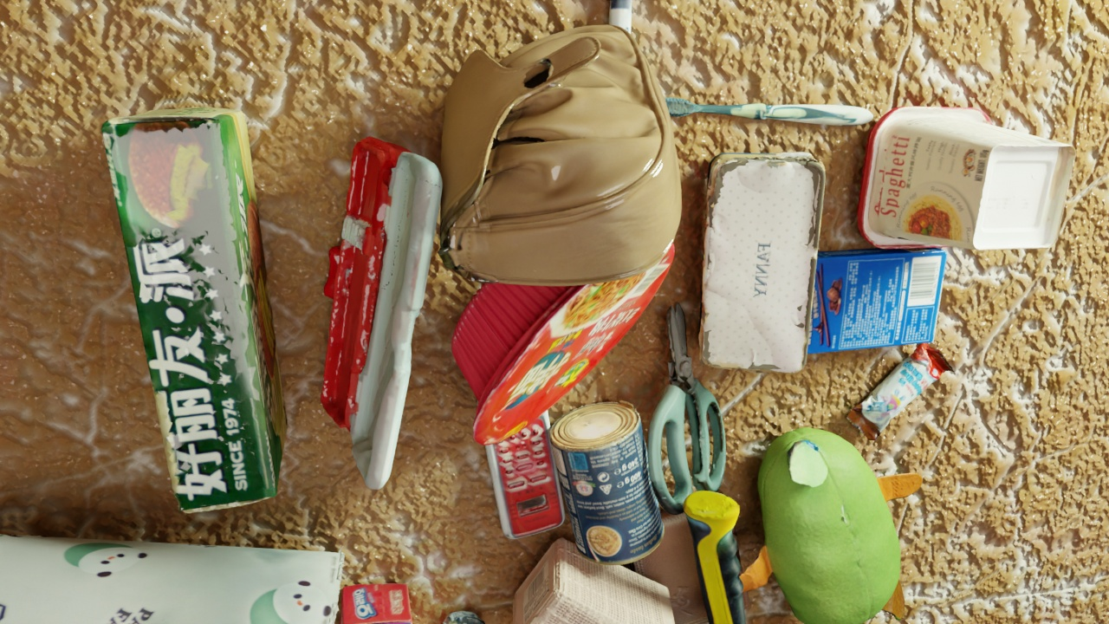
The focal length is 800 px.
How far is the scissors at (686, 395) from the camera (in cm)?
64.4
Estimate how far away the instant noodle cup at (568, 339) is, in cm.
55.8
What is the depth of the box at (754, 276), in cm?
62.1
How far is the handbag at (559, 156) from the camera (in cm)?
49.0
